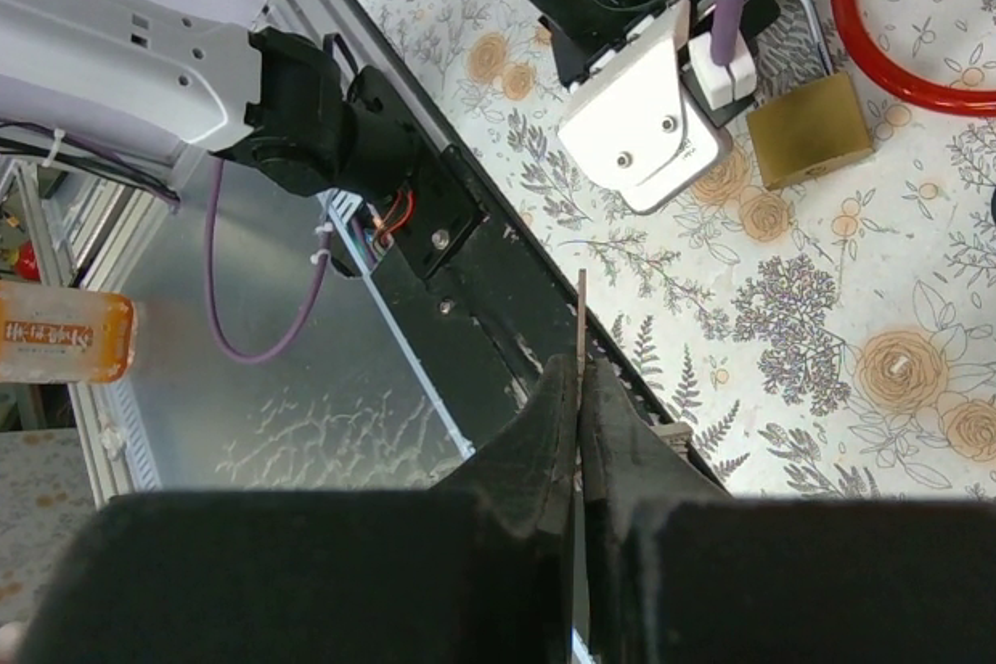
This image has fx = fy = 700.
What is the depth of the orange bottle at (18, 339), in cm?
67.2
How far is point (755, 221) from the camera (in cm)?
38.2
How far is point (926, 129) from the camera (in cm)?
34.1
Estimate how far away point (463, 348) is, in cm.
48.0
